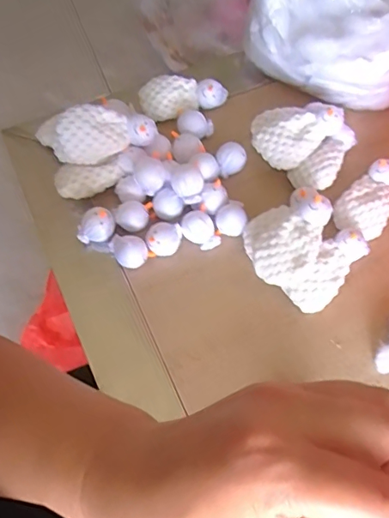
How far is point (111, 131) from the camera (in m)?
0.361
